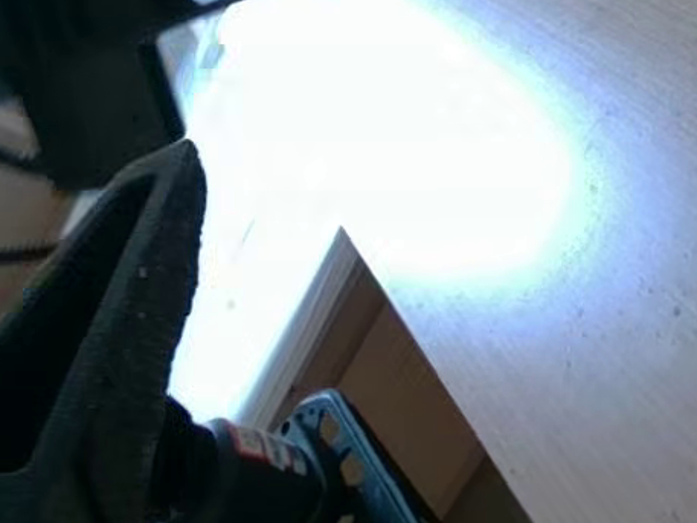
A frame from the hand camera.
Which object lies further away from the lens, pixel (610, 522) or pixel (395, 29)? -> Pixel (395, 29)
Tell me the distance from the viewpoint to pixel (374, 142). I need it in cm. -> 76.5 centimetres
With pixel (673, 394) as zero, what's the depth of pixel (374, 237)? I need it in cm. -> 28.1 centimetres
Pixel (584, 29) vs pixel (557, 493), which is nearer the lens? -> Pixel (557, 493)
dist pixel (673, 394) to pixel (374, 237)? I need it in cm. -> 31.8 centimetres
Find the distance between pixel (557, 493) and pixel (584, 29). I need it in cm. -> 27.2 centimetres
